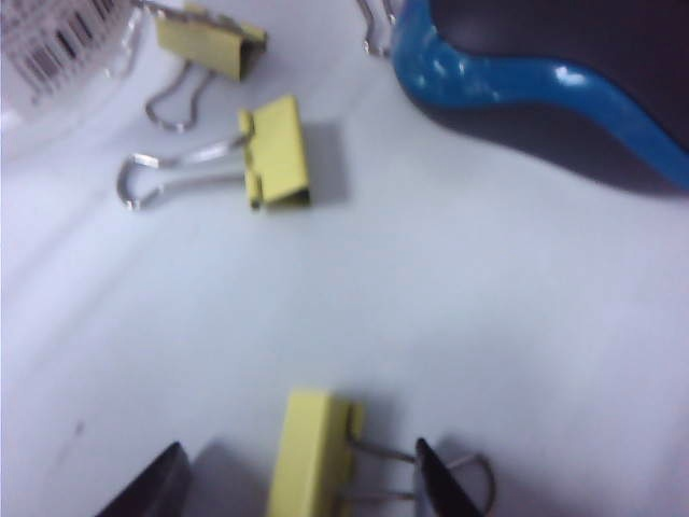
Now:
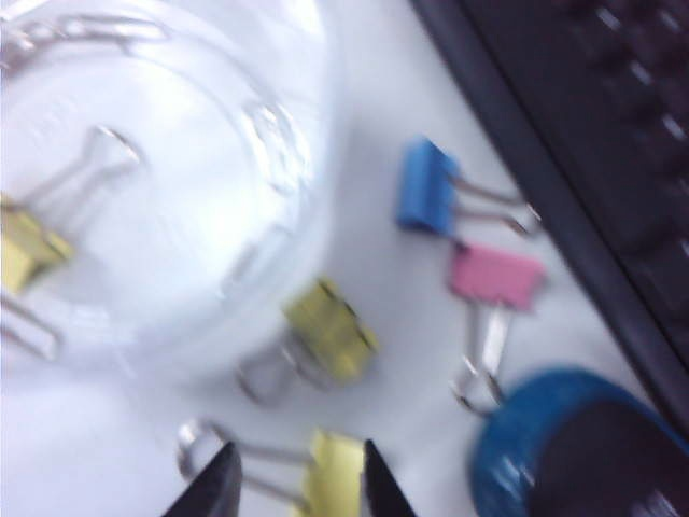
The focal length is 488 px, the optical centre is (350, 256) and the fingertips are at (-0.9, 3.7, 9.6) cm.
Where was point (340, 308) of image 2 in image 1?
[204, 25]
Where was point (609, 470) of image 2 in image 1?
out of view
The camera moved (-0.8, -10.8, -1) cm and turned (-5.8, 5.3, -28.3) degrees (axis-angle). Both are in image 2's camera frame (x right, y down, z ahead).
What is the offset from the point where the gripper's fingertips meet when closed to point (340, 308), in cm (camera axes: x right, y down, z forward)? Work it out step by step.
Same point in image 1: (204, 25)
Lens distortion: small
Corrected for the turn = (204, 25) rotated by (5.8, -5.3, 28.3) degrees = (297, -101)
Shift in y = -101 − 308 = -409 px
Pixels from centre = -101 − 256 = -357 px
Depth = (focal length × move down − pixels from centre × move ahead) ÷ shift = (488 × (-10.8) − (-357) × (-1)) ÷ (-409) = (-5270.4 − 357) ÷ (-409) = -5627.4 ÷ (-409) = 13.8 cm
Right of the camera = (x − centre x) × depth ÷ focal length = (340 − 350) × 13.8 ÷ 488 = -0.3 cm
Down from the camera = (y − centre y) × depth ÷ focal length = (308 − 256) × 13.8 ÷ 488 = 1.5 cm
Offset = (right, down, depth) − fingertips = (-0.3, 1.5, 13.8) − (-0.9, 3.7, 9.6) = (0.6, -2.2, 4.2) cm
If I closed now, would that point be between the fingertips? no
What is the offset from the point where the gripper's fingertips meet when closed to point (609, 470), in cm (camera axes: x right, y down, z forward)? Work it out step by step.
Same point in image 1: out of view, so can't triangulate
Depth ≈ 11.8 cm
Right of the camera = (x − centre x) × depth ÷ focal length = (609 − 350) × 11.8 ÷ 488 = 6.3 cm
Down from the camera = (y − centre y) × depth ÷ focal length = (470 − 256) × 11.8 ÷ 488 = 5.2 cm
Offset = (right, down, depth) − fingertips = (6.3, 5.2, 11.8) − (-0.9, 3.7, 9.6) = (7.2, 1.5, 2.2) cm
If I closed now, would that point be between the fingertips? no
